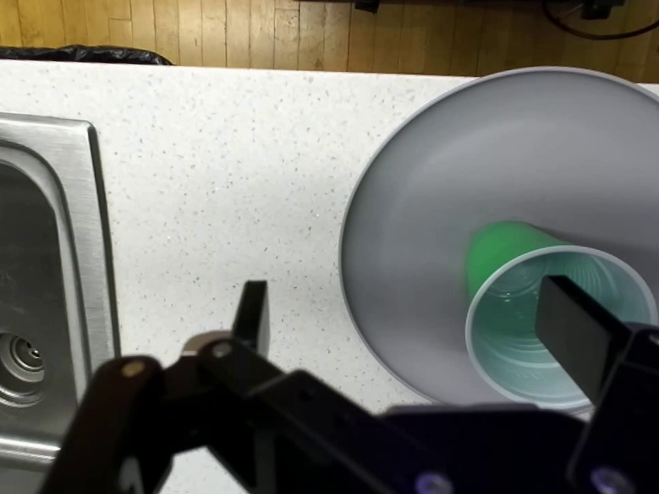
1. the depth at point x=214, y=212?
about 39.4 centimeters
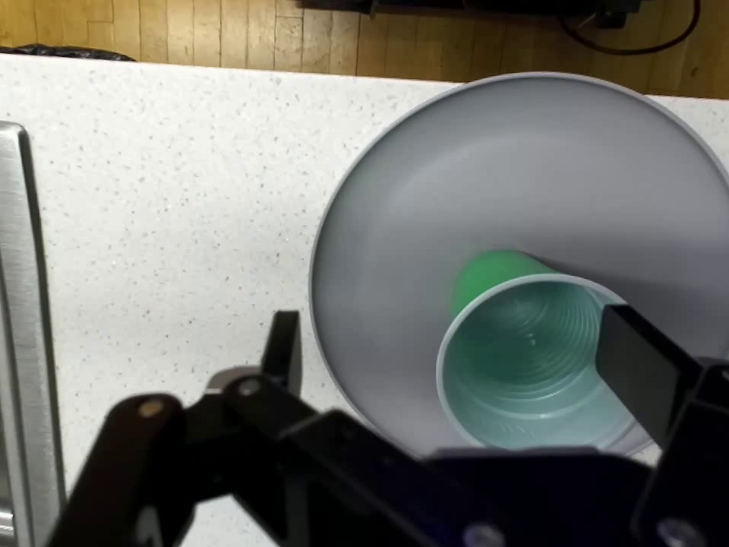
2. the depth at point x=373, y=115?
about 34.0 centimeters
